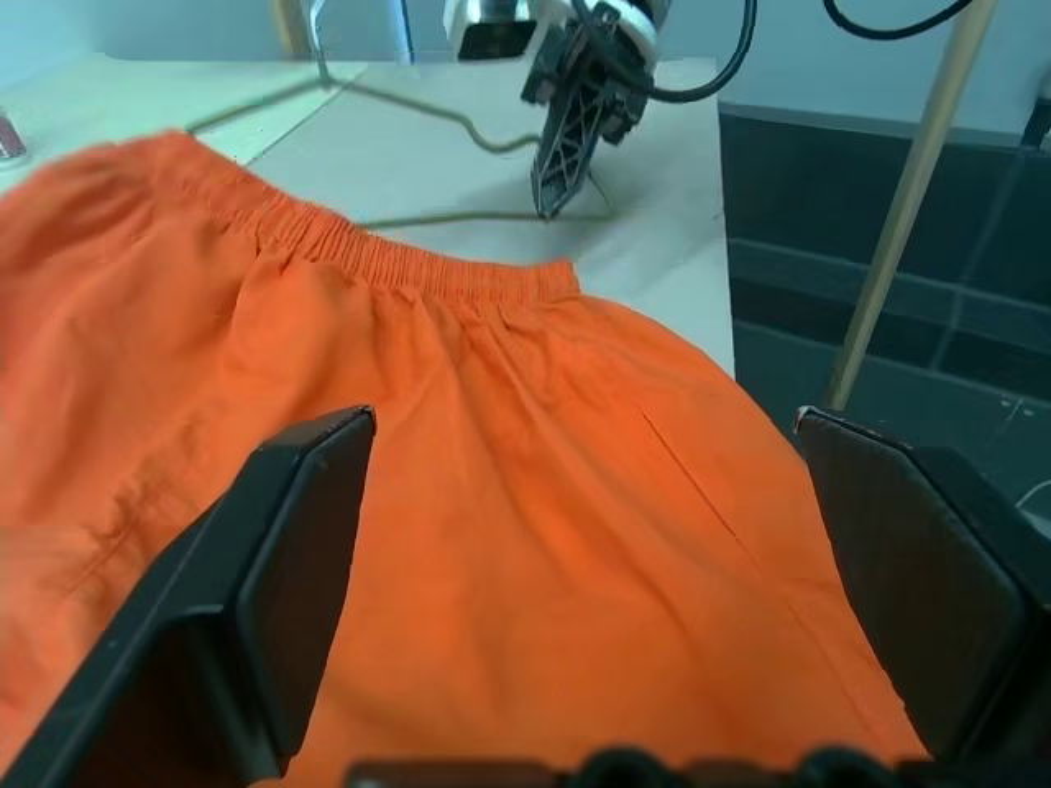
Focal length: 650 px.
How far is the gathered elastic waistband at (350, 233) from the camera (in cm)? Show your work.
Real size ≈ 21.2 cm
Endpoints: (142, 163), (550, 300)
Size in pixels = √((550 - 142)² + (300 - 163)²) = 430 px
Depth = focal length × real size / size in pixels = 650 × 21.2 / 430 = 32.0 cm
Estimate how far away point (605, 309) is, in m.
0.30
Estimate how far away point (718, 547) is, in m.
0.20
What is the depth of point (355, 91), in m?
0.62
